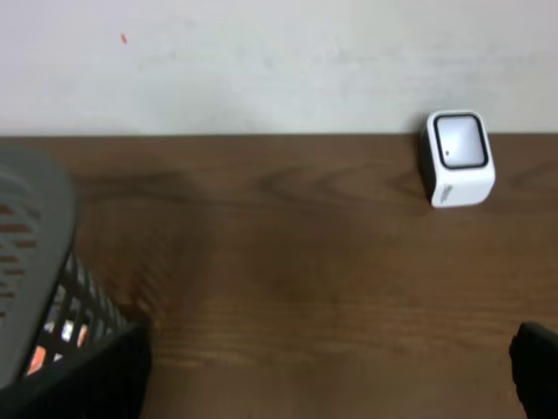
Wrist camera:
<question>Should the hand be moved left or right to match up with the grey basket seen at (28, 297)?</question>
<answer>Left, no doubt.</answer>
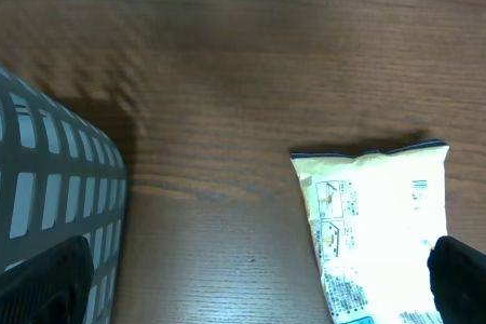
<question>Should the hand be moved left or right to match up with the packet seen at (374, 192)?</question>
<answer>Right, no doubt.</answer>
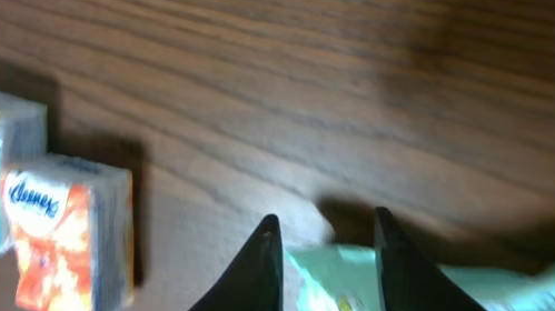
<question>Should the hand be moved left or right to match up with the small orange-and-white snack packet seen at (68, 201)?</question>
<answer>Left, no doubt.</answer>
